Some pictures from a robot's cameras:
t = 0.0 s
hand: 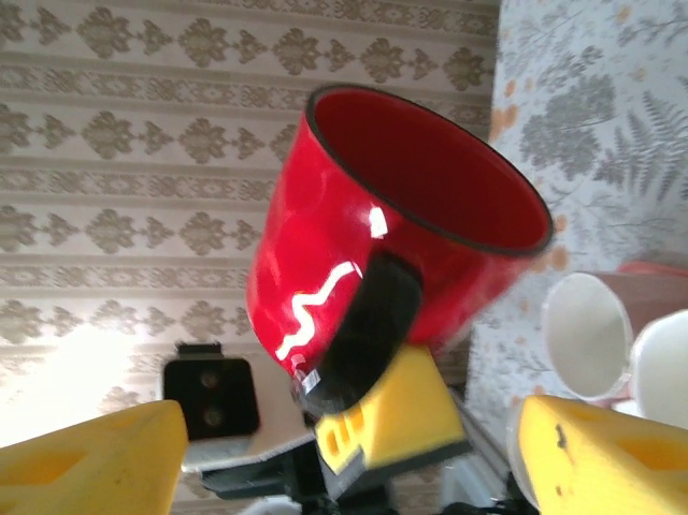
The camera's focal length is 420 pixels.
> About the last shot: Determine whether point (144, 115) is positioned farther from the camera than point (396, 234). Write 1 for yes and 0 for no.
1
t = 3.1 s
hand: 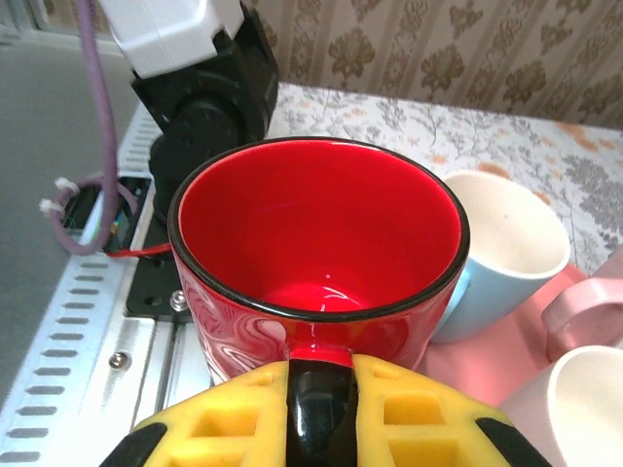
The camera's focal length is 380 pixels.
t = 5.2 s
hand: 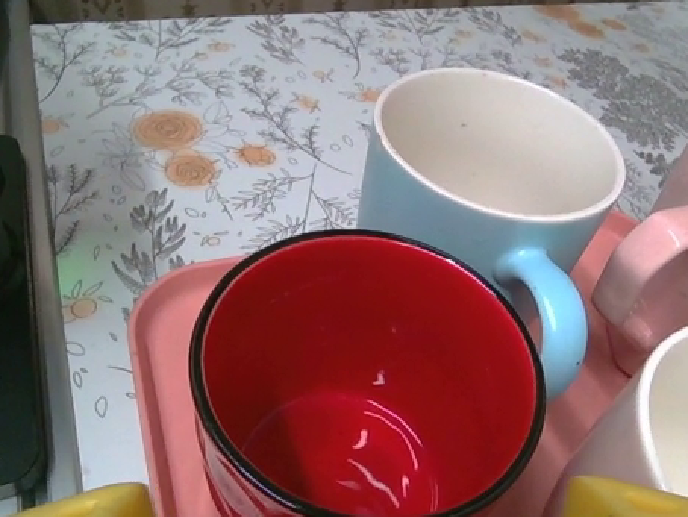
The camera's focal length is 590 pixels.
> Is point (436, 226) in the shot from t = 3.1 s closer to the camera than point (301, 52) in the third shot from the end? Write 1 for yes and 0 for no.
1
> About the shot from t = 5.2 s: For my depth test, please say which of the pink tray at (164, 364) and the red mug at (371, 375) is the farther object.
the pink tray
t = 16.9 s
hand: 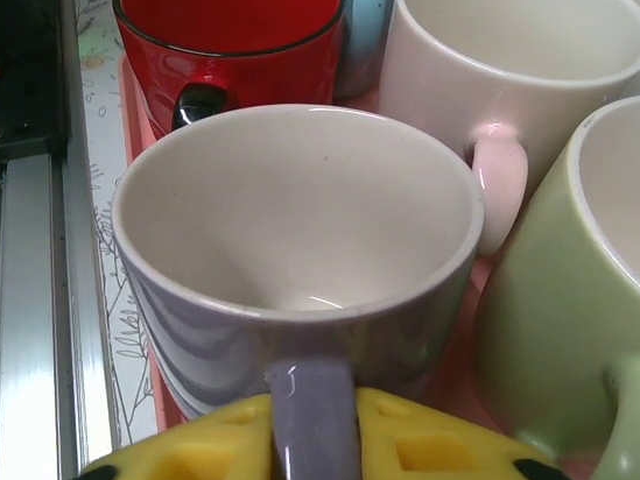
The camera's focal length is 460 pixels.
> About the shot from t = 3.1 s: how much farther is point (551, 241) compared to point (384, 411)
16.3 cm
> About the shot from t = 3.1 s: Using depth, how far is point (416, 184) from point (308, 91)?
39.2 cm
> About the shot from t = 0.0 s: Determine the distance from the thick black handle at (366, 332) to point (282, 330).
4.0 cm
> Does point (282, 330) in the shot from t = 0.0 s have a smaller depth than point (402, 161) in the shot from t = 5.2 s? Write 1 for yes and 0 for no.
1
